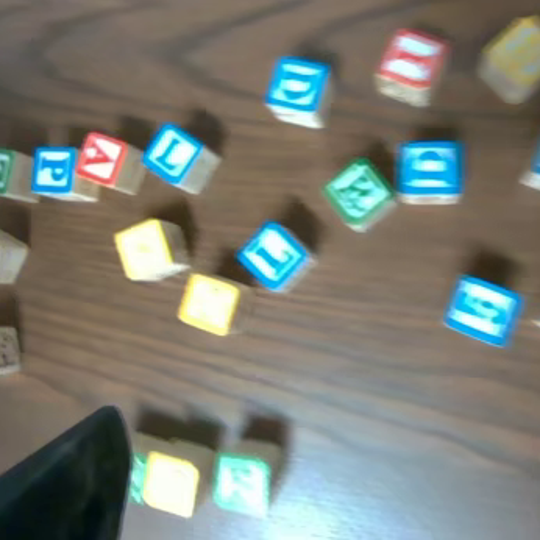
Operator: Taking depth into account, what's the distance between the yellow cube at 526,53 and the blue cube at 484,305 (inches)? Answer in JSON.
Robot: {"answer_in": 6}
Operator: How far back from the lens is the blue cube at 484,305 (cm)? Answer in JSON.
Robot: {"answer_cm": 27}
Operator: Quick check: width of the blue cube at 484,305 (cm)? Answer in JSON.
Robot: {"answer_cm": 3}
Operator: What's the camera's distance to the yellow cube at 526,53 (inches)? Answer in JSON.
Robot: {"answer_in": 11}
